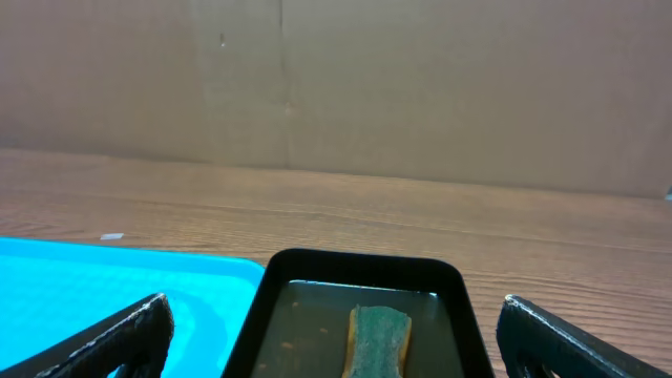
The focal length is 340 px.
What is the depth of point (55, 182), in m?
0.58
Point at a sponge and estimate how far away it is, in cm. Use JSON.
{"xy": [379, 330], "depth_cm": 27.0}
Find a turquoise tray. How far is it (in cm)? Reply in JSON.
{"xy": [68, 282], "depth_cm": 35.7}
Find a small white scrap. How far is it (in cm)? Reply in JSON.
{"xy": [108, 236], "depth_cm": 44.1}
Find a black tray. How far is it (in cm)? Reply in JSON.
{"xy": [316, 281], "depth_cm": 36.3}
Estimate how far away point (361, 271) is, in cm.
35.2
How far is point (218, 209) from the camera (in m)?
0.51
